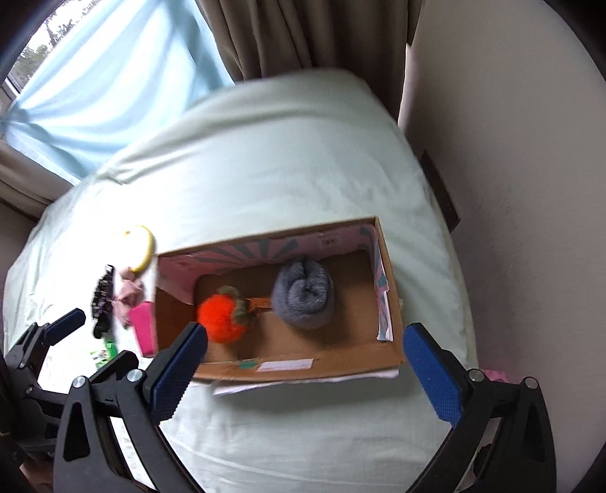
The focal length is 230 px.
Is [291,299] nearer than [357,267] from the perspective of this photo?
Yes

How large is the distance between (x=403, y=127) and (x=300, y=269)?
0.695m

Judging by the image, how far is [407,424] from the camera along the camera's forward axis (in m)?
0.249

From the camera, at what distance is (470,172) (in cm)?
41.0

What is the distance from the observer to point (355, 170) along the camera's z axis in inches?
15.38

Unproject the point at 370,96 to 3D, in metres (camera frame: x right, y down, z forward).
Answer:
(0.164, -0.387, 0.441)

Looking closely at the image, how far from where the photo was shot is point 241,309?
302 millimetres

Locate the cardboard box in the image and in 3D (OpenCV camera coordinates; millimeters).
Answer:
(390, 303), at (93, 48, 232)

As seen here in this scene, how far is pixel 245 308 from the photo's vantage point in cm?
30.8

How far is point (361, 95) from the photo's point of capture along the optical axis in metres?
0.440

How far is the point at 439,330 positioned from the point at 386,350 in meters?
0.108

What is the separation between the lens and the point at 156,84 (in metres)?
0.555

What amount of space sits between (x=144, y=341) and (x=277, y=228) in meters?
0.321

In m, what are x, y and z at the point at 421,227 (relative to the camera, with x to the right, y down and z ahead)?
(0.189, -0.049, 0.333)

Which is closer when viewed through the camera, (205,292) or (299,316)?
(299,316)

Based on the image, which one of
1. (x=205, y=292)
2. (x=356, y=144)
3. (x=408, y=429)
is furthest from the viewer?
(x=356, y=144)

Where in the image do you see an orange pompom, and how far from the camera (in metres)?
(224, 318), 0.294 metres

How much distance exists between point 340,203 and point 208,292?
0.263 meters

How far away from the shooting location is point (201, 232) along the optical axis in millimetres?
411
